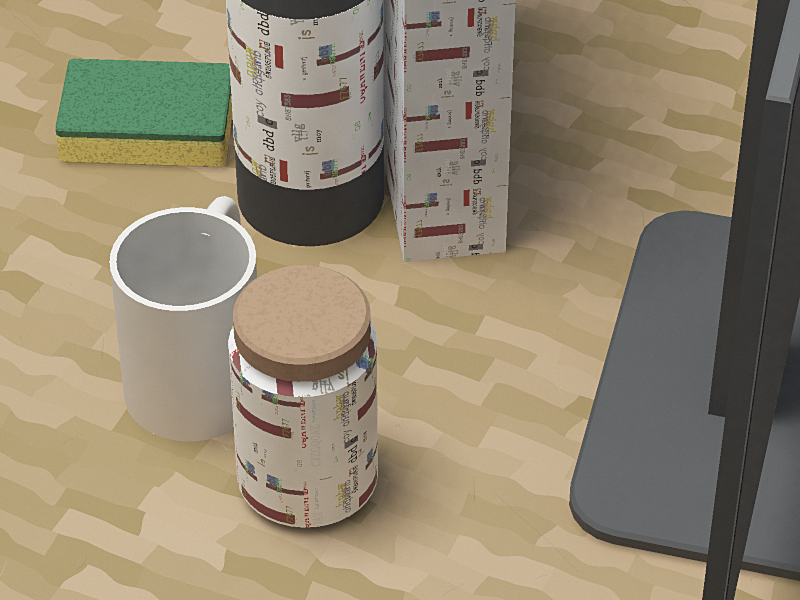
Q1. How distant is the sponge at pixel (145, 112) from the jar at pixel (304, 396)? Say it as you would aloud.
A1. one foot

Q2. What's the distance from my viewpoint to the point at (651, 417)? Say it as you would aloud.
A2. four feet

Q3. the depth at the mug at pixel (180, 340)? Say it as you would aloud.
A3. four feet

Q4. Quick one: depth of the point at (134, 135)? Say it as you would aloud.
A4. five feet

Q5. Could you estimate how far the sponge at pixel (145, 112) is from the camera? Say it as you would aloud.
A5. five feet

Q6. Straight-line distance, the point at (651, 417) to the point at (62, 130)? Say it as you would aloud.
A6. one foot

Q7. Quick one: depth of the jar at pixel (304, 396)? Say it as you would aloud.
A7. four feet

